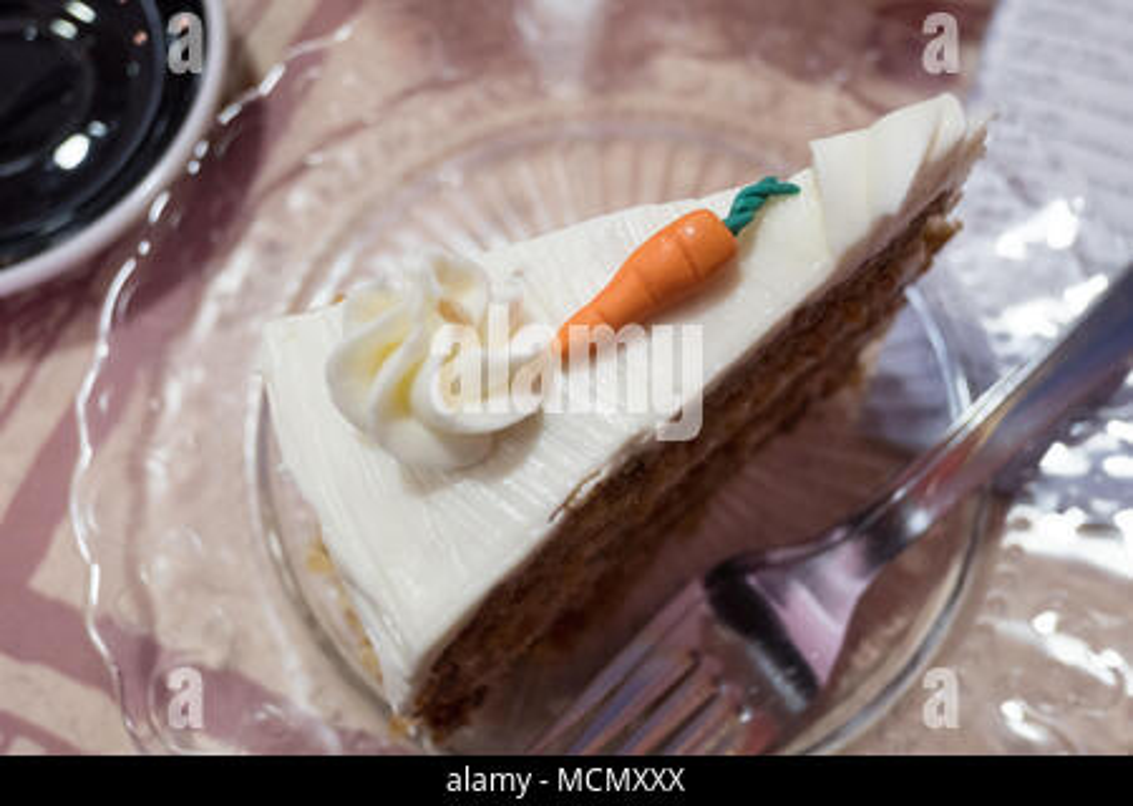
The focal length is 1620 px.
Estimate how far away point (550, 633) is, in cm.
29.6
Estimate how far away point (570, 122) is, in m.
0.33
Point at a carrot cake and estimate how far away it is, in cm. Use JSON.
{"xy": [600, 424], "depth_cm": 24.7}
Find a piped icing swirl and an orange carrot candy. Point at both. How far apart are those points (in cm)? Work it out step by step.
Piped icing swirl: pixel (436, 361), depth ≈ 24.3 cm
Orange carrot candy: pixel (670, 265), depth ≈ 24.7 cm
Difference across the image ≈ 3.8 cm
Depth difference = 24.7 − 24.3 = 0.4 cm
Straight-line distance = √(difference across the image² + depth difference²) = √(3.8² + 0.4²) = 3.8 cm
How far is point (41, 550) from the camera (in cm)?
30.1
